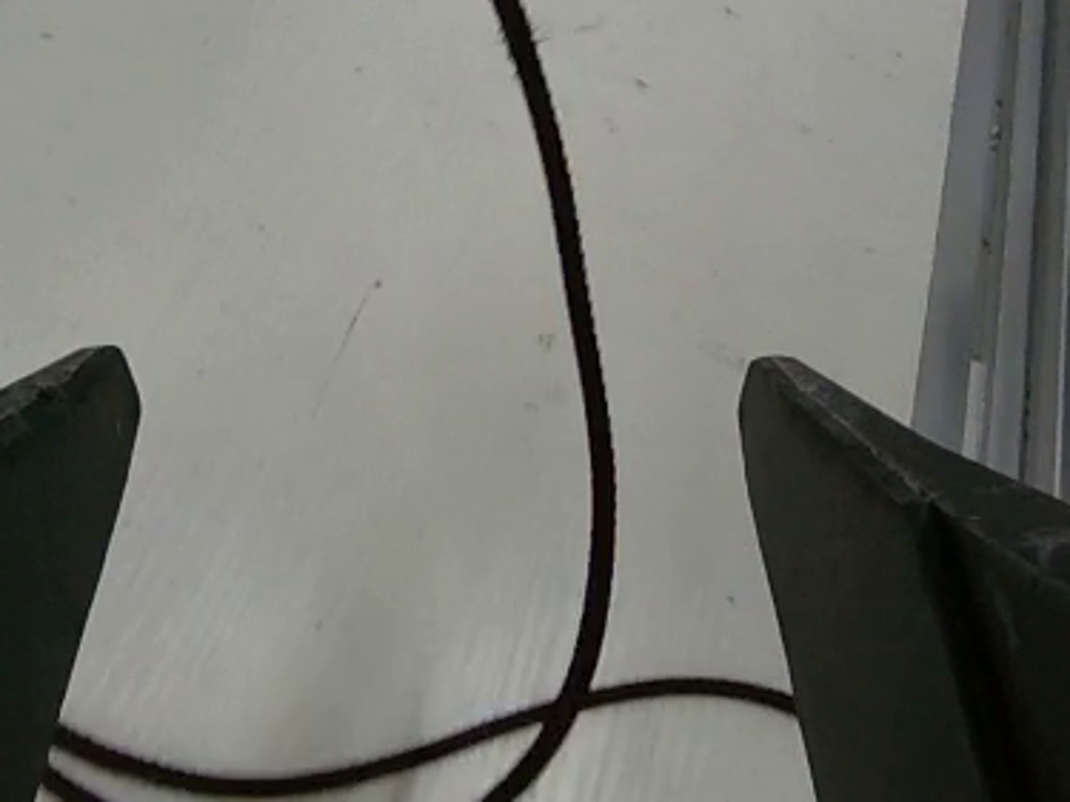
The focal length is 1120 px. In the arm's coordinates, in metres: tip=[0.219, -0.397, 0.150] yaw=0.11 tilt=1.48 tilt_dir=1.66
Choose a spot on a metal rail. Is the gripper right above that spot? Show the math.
Metal rail: pixel (988, 244)
Where the gripper would land: (328, 634)
Gap right in the image ≈ 0.207 m
Gap up in the image ≈ 0.140 m
Image right, in the arm's axes = (cos(yaw), sin(yaw)) = (cos(0.11), sin(0.11)) = (0.994, 0.110)
Image up, in the arm's axes = (-sin(yaw), cos(yaw)) = (-0.110, 0.994)
Move = gap right × image right + gap up × image up = 0.207 × (0.994, 0.110) + 0.140 × (-0.110, 0.994) = (0.190, 0.162) m
Target = tip + move = (0.219, -0.397) + (0.190, 0.162) = (0.409, -0.235) m
Distance to move = √(0.190² + 0.162²) = 0.250 m
Lined up (within 0.02 m)? 0.250 ≥ 0.02, so no
